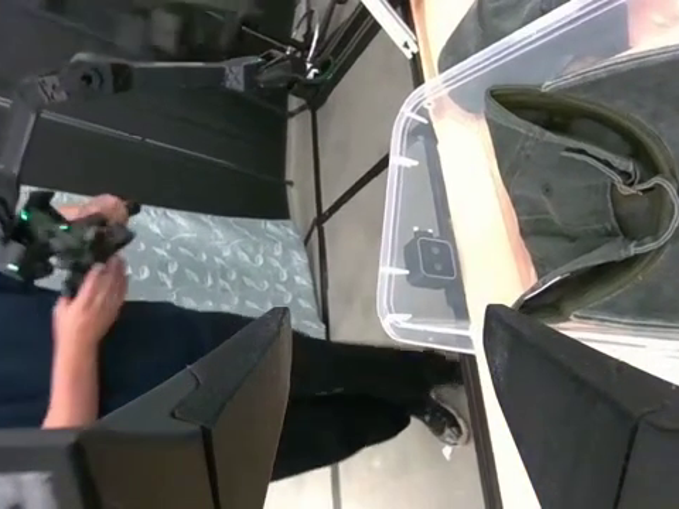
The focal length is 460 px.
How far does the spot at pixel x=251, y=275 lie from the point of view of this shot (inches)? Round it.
95 in, roughly.
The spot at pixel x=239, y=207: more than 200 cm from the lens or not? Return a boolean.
True
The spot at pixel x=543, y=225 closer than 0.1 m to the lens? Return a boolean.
False
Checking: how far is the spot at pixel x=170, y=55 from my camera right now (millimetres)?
Estimated at 2633 mm.
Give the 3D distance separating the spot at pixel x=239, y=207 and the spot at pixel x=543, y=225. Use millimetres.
2406 mm or so.
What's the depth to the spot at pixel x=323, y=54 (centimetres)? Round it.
About 82 cm.
